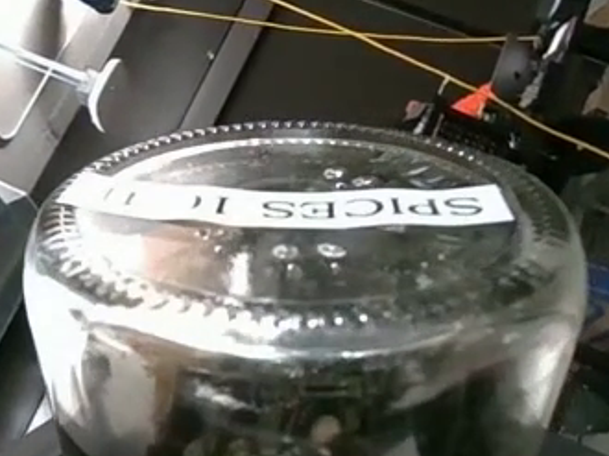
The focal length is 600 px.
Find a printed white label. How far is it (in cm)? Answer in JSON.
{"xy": [469, 205], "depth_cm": 7.5}
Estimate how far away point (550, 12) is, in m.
2.658
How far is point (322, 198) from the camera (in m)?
0.078
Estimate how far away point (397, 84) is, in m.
3.495
